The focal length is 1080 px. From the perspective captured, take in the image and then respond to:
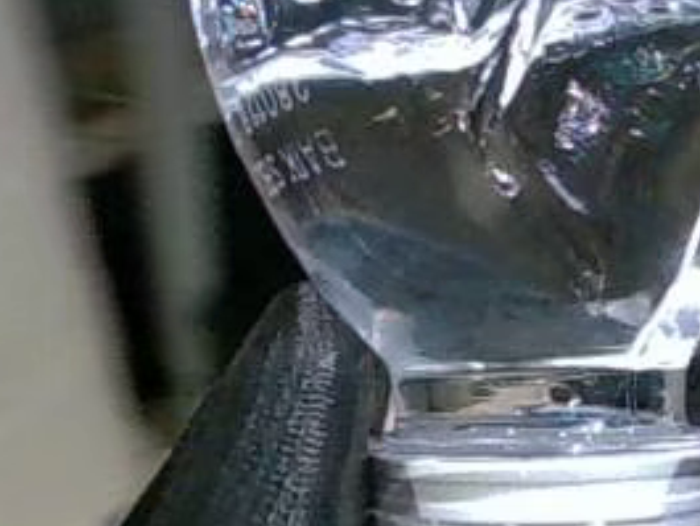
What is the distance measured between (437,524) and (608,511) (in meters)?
0.012

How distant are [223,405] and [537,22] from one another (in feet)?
0.128

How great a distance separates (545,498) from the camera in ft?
0.234

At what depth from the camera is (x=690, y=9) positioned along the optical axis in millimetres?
85

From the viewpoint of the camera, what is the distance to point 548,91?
0.085 metres

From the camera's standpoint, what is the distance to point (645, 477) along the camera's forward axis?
71mm

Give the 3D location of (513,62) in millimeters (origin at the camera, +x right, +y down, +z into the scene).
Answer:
(13, -16, 86)

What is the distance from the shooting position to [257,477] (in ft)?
0.220

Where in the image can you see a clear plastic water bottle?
(524, 30)

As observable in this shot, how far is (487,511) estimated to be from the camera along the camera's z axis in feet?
0.237

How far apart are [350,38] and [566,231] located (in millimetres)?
24

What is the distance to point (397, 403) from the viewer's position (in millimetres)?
84

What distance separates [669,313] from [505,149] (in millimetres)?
18

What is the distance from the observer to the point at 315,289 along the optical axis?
89 millimetres

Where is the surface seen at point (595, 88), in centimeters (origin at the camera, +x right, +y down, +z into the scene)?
(2.0, -1.4, 8.5)
